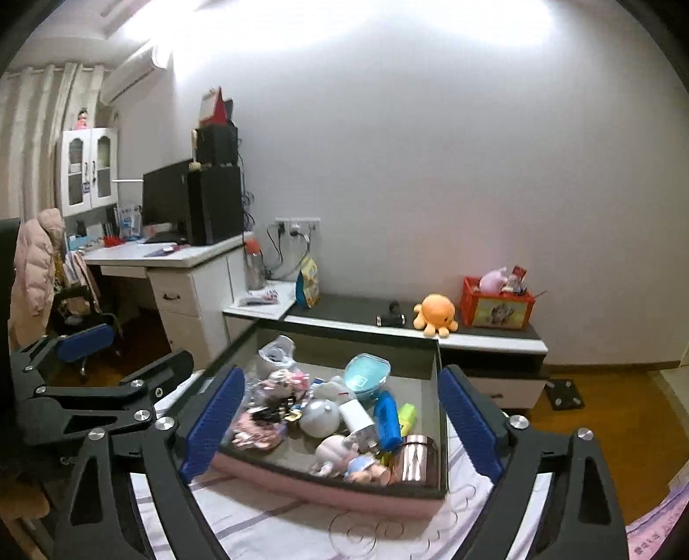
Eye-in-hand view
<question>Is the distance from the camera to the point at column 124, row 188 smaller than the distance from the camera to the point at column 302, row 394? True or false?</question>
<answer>false</answer>
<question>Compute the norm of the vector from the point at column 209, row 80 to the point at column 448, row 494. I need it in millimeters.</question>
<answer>approximately 1942 mm</answer>
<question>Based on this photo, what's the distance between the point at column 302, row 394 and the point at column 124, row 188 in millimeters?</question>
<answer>approximately 2332 mm</answer>
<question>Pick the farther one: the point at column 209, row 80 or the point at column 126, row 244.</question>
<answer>the point at column 126, row 244</answer>
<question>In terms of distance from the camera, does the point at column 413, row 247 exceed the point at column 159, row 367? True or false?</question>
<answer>true</answer>
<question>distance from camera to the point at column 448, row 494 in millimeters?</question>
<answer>approximately 181 mm</answer>
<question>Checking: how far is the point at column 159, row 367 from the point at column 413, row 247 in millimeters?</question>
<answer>approximately 1224 mm</answer>
